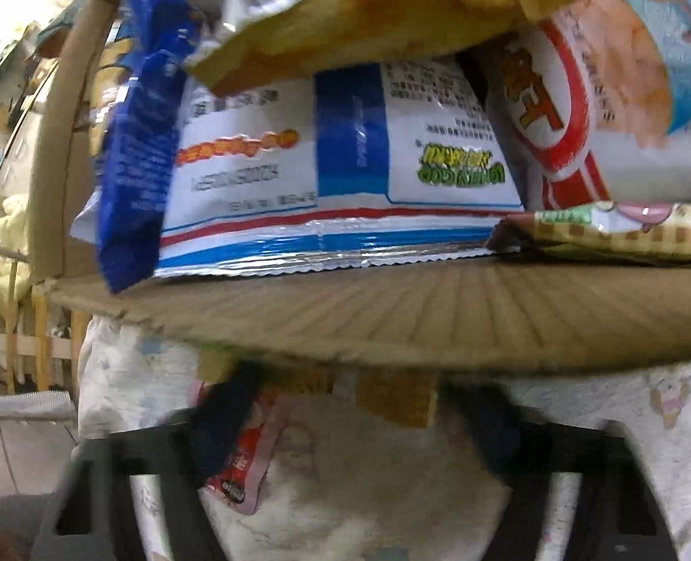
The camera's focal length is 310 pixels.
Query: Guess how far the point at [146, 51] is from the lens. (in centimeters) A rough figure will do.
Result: about 6 centimeters
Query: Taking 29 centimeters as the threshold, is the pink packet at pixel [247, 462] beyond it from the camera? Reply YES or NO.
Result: NO
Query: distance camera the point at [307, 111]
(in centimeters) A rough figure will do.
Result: about 7 centimeters
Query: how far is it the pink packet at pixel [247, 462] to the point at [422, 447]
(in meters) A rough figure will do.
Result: about 0.08 meters
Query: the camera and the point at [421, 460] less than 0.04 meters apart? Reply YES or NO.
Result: NO
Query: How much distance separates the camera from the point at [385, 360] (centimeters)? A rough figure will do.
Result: about 3 centimeters
